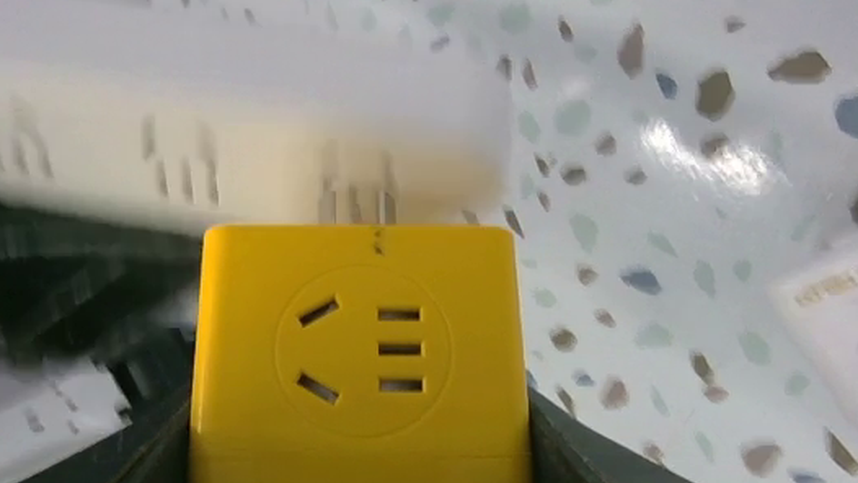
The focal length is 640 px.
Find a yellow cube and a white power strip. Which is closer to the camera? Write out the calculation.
Yellow cube: at (361, 408), depth ≈ 10.7 cm
White power strip: at (74, 100), depth ≈ 13.9 cm
Compare the depths: 10.7 < 13.9
Closer to the camera: yellow cube
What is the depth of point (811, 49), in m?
0.226
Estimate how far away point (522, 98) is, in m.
0.326
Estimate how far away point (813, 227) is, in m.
0.243
